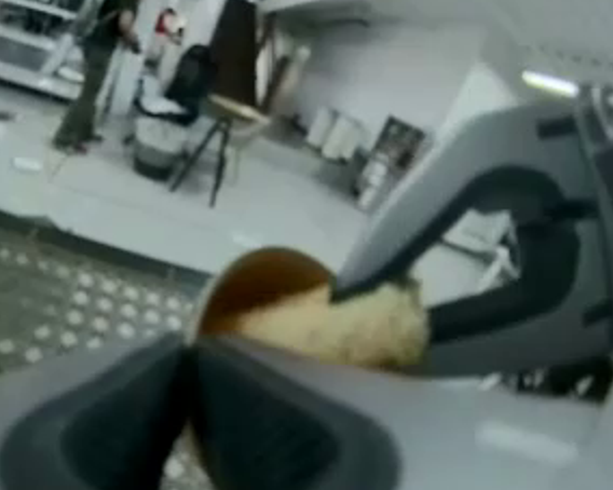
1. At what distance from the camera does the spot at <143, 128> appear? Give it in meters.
1.987 m
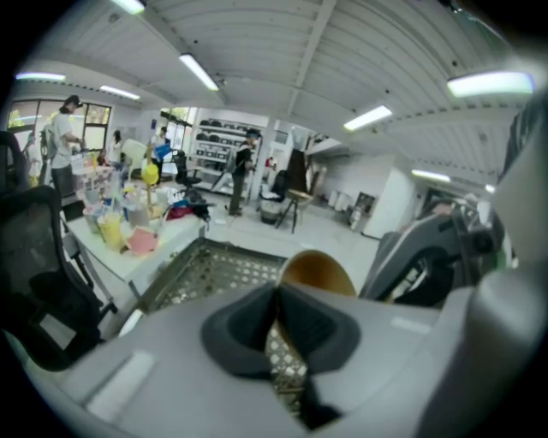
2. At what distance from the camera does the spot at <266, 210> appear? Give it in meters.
2.386 m
